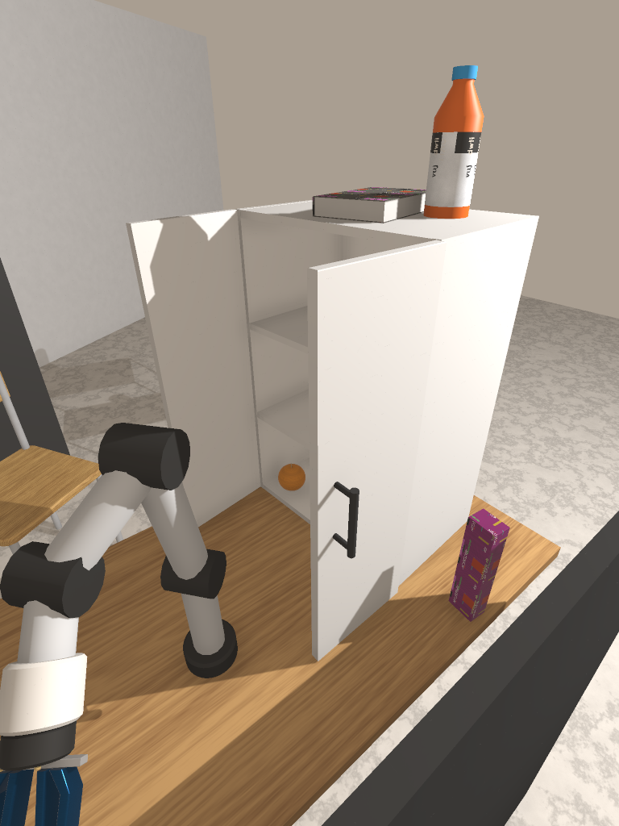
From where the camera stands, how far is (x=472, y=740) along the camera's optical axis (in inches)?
10.86

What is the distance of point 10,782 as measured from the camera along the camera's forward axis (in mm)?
375

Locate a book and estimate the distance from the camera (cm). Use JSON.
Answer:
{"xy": [370, 204], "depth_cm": 60.2}

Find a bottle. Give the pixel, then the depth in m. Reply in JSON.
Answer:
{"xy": [454, 148], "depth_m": 0.584}

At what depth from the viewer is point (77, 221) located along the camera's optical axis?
3720 mm

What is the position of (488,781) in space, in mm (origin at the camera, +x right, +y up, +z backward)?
(173, -357, -435)

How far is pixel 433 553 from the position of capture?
870 mm

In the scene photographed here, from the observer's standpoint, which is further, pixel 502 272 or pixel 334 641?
pixel 334 641

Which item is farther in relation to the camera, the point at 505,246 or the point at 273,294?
the point at 273,294

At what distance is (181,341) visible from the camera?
74.6 cm

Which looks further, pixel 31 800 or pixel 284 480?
pixel 284 480

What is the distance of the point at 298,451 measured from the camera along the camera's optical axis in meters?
1.08

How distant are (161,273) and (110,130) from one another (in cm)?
414.2

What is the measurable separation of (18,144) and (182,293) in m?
3.50

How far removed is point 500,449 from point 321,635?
2.24 metres

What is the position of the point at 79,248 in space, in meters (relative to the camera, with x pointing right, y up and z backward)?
(-1.936, 1.387, -3.781)

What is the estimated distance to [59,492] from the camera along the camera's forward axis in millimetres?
1639

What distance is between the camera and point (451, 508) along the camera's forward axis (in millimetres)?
848

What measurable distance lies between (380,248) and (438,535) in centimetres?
55.6
